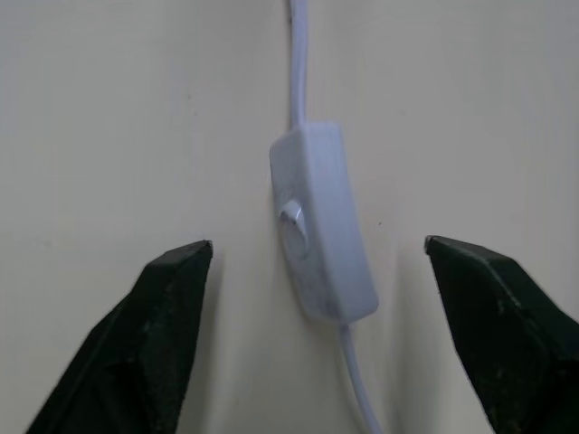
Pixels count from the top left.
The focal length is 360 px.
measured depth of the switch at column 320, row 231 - 0.096 metres
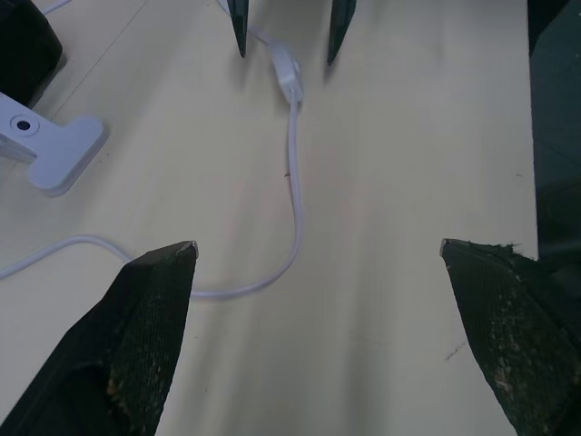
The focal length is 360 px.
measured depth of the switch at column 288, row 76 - 0.265 metres
